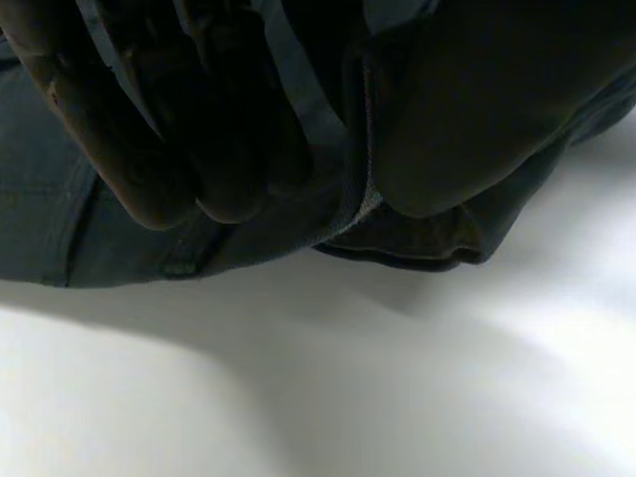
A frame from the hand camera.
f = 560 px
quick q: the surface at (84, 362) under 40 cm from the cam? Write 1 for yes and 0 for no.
1

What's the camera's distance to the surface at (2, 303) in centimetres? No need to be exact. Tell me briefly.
29 cm.

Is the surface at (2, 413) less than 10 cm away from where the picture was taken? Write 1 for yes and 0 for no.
0

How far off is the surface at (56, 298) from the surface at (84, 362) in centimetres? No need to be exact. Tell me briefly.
Looks like 4 cm.

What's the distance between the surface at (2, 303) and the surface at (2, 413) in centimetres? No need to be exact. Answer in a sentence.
My estimate is 6 cm.

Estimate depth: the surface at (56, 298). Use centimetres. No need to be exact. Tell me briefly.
29 cm or so.

